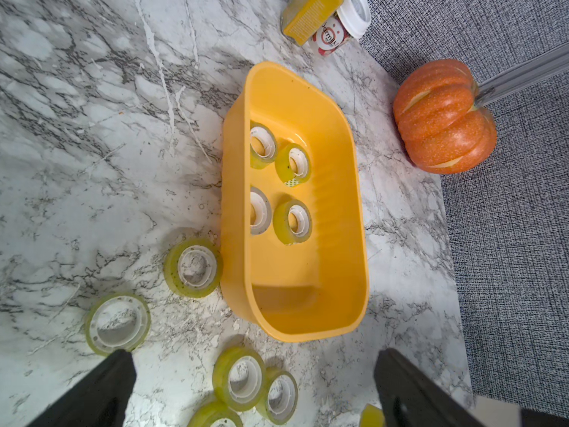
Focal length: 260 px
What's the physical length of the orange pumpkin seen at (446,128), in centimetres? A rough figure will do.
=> 20 cm
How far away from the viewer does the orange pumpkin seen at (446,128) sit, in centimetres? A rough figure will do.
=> 46 cm
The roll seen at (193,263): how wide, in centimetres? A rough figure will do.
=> 5 cm
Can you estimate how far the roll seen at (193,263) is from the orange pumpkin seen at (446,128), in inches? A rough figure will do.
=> 20 in
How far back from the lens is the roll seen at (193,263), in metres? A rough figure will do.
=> 0.22 m
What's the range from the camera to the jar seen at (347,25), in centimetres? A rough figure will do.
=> 36 cm
